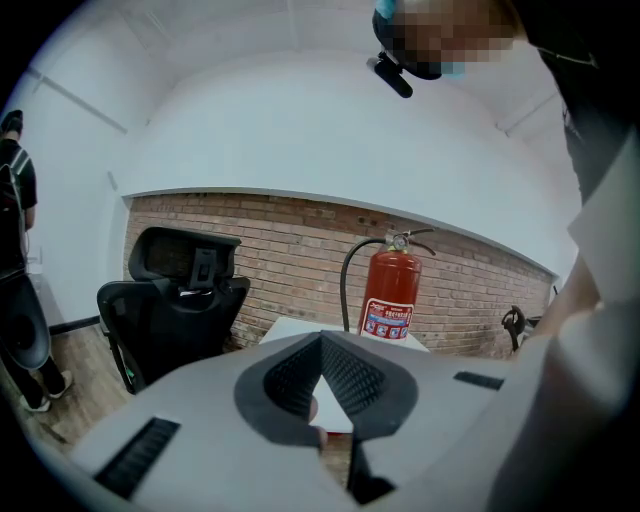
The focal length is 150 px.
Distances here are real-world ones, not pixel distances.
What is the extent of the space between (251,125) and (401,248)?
3.549 feet

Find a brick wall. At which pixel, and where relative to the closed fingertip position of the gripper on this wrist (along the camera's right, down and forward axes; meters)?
(280, 250), offset (-0.226, -0.090, 0.745)

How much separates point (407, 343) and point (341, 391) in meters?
0.834

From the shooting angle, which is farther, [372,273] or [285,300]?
[285,300]

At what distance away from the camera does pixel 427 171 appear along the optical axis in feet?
2.247

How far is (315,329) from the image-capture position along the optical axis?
744mm

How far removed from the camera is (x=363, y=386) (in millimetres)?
63

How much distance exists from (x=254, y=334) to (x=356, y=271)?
29.08 inches

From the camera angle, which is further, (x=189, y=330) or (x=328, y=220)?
(x=328, y=220)

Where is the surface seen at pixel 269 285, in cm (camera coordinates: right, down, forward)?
(-28.5, 16.8, 85.0)

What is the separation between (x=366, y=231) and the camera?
0.839 metres

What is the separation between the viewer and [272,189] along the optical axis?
0.720 meters

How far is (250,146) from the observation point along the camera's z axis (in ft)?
2.356

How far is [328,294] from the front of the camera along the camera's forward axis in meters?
0.836

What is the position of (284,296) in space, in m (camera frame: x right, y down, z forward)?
(-0.195, 0.230, 0.845)

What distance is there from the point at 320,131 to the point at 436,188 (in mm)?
731

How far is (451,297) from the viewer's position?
0.803 m

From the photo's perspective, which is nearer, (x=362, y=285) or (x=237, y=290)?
(x=237, y=290)
